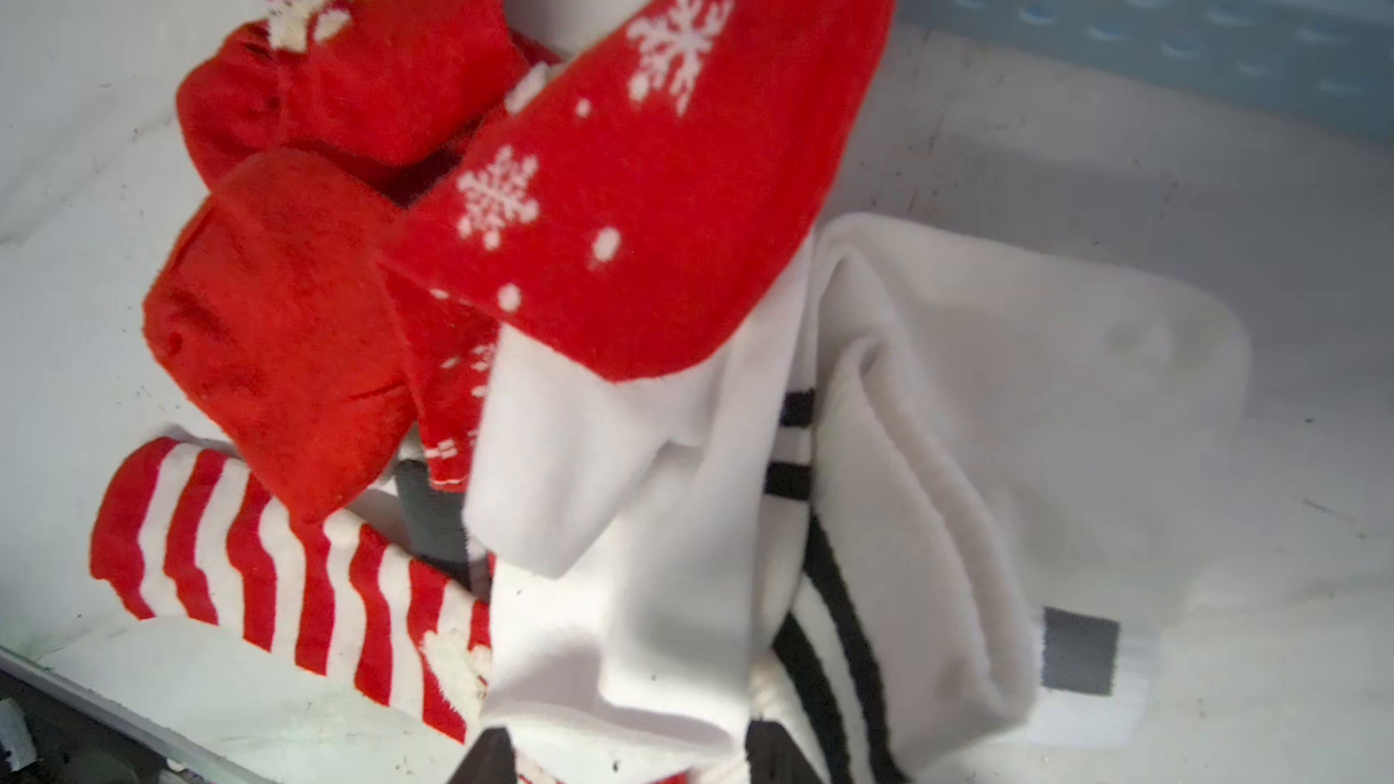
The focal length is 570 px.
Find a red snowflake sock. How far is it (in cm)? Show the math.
Location: (623, 212)
Opposite edges: (575, 59), (792, 255)
Apparent size = sqrt((792 - 575)^2 + (255 - 59)^2) = 292 px
Real size: about 5.0 cm
Distance from the camera = focal length * real size / apparent size = 570 * 5.0 / 292 = 9.8 cm
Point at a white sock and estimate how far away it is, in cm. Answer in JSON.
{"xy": [623, 643], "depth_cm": 12.0}
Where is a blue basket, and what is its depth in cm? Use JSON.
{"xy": [1221, 49], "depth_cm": 11.7}
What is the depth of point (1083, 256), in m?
0.149
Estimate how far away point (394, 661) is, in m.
0.219
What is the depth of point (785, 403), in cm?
10.9
